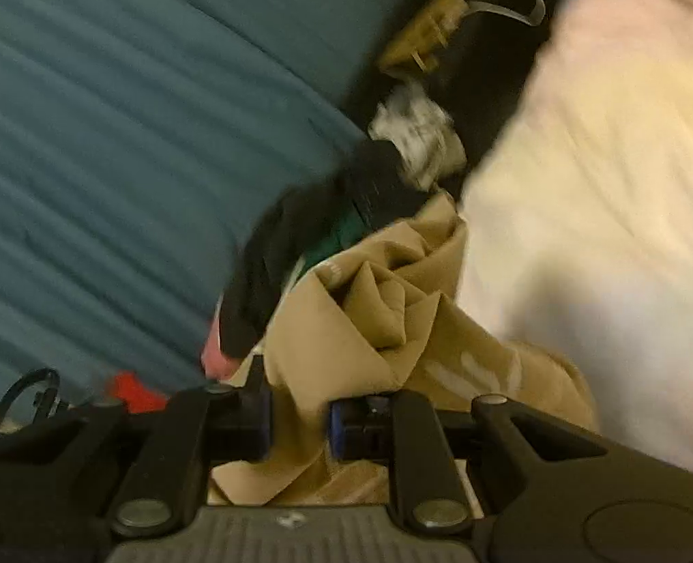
Could you estimate how far the surface at (x=239, y=95) is from the camera? Answer in feet.
Answer: 4.6
The surface at (x=612, y=259) and the surface at (x=22, y=24): which is further from the camera?
Answer: surface at (x=22, y=24)
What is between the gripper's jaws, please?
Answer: A tan piece of fabric
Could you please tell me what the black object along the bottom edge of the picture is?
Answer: A robot gripper
Let me know the depth of the teal curtain at (x=47, y=97). Answer in feet.
Answer: 4.0
How far away does the surface at (x=202, y=267) sit from the point where this was shot? Answer in feet.
Answer: 4.8
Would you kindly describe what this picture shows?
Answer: A black gripper holds a crumpled tan cloth, with dark clothing behind it, blue-teal fabric on the left and pale bedding-like fabric on the right.
